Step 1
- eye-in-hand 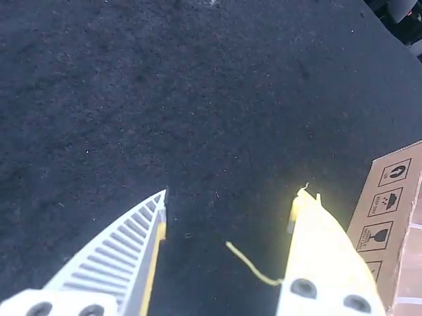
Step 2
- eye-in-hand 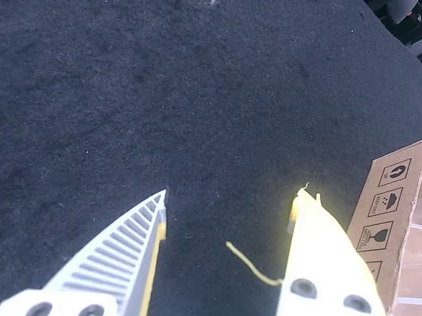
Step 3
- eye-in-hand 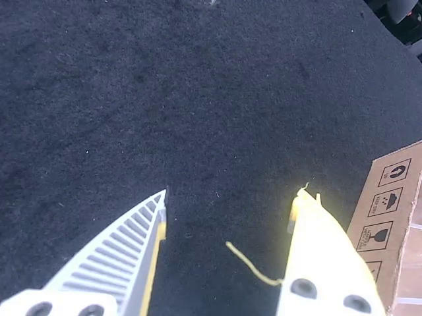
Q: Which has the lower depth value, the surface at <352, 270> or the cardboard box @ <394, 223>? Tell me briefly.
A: the surface at <352, 270>
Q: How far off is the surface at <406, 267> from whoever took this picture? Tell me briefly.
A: About 23.2 cm from the camera.
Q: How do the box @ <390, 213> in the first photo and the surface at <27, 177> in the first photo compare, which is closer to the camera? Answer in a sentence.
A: The surface at <27, 177> in the first photo is closer.
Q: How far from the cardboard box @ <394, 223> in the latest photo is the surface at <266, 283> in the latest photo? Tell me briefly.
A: About 9.3 cm, straight-line.
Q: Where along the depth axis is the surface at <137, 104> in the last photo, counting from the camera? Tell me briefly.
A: 19.1 cm, roughly.
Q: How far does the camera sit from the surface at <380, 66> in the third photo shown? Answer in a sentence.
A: The camera is 32.6 cm from the surface at <380, 66> in the third photo shown.
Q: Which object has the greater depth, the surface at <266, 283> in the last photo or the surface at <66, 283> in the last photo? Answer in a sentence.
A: The surface at <266, 283> in the last photo is further away.
